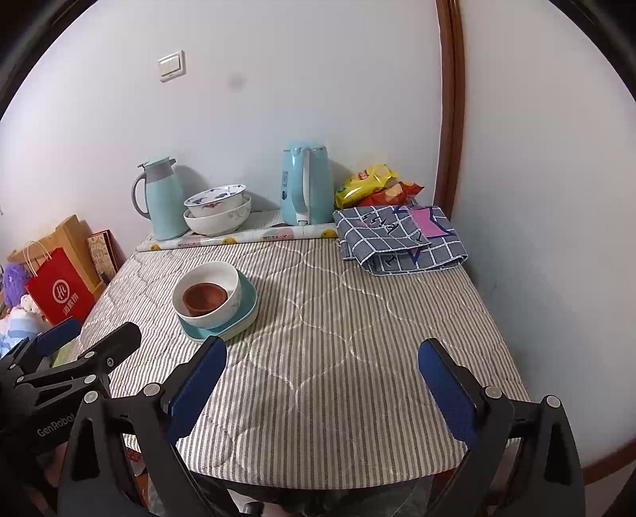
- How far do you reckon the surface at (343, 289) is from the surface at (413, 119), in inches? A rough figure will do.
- 22 in
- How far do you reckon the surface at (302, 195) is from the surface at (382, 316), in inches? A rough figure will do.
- 12 in
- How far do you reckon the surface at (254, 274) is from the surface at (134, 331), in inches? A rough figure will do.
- 15 in
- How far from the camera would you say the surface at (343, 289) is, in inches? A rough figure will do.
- It's roughly 18 in from the lens.
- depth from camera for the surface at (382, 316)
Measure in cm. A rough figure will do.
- I'd estimate 40 cm.
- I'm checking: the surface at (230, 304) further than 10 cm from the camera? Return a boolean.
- true
